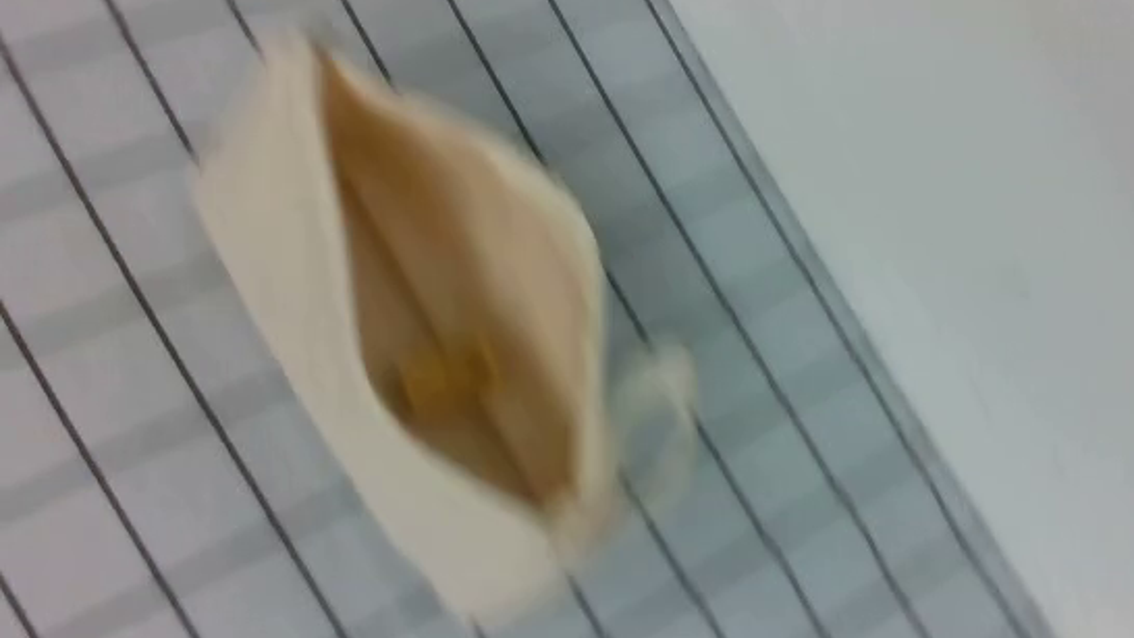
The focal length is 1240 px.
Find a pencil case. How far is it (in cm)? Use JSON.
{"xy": [312, 289], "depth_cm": 38.5}
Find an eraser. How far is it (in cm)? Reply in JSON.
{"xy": [443, 385], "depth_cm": 44.7}
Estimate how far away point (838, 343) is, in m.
0.538
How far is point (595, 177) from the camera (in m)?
0.507
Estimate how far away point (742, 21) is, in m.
0.524
